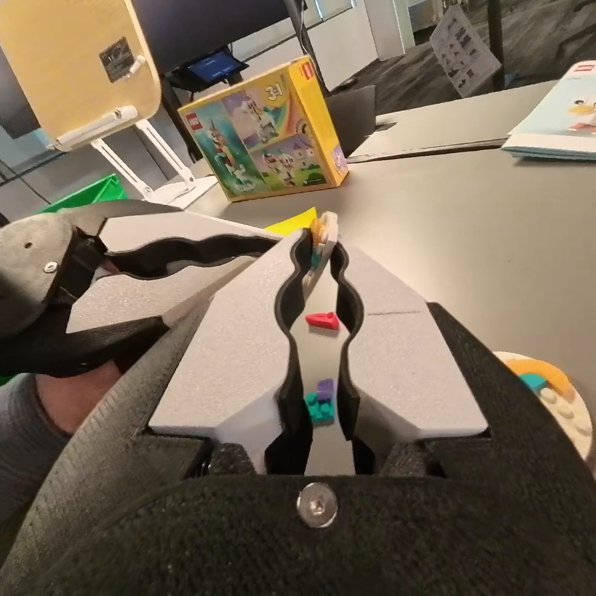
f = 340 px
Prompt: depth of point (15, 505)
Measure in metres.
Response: 0.25 m

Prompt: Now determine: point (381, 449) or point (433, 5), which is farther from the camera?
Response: Point (433, 5)

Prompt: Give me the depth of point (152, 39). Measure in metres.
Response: 1.42 m

